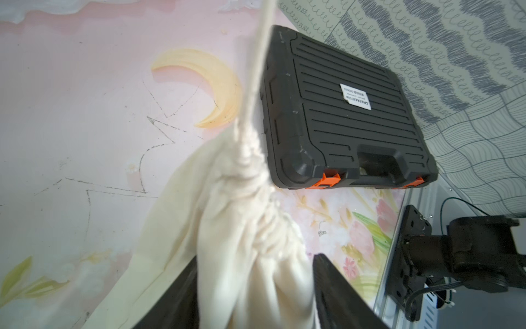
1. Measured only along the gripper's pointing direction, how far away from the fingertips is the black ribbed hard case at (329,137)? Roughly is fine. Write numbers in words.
Two hundred two millimetres.
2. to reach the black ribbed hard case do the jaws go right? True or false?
True.
